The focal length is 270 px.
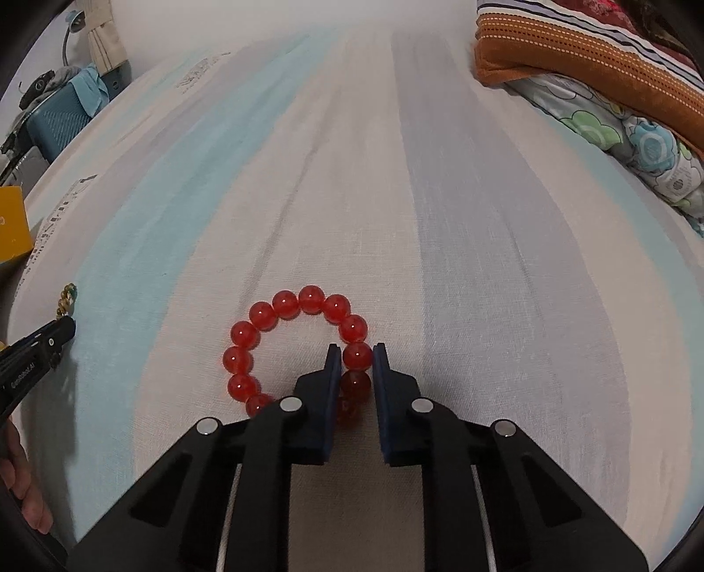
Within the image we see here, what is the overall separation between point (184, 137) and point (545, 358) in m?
0.436

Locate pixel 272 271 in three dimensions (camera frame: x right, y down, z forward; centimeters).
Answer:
(-5.0, -0.9, 15.0)

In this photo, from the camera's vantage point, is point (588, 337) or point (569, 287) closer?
point (588, 337)

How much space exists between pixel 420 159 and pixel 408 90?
8.86 inches

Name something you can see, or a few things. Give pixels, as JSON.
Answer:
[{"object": "red bracelet", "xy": [291, 348]}]

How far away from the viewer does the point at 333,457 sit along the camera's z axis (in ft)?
0.322

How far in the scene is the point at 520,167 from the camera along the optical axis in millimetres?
230

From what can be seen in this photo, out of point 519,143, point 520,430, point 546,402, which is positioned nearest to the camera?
point 520,430

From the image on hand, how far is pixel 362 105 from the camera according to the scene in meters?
0.294

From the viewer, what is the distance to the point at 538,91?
36.2 centimetres

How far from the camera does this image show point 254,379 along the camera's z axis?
112 mm

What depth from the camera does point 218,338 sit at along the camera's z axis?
12.6 cm

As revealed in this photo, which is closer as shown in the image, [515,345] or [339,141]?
[515,345]

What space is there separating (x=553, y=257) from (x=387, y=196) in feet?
0.438

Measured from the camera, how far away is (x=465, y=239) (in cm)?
16.7

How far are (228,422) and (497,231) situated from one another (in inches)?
7.93

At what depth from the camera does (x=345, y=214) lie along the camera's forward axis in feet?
0.580

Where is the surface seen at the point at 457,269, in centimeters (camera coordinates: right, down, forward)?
(5.8, -1.0, 15.3)
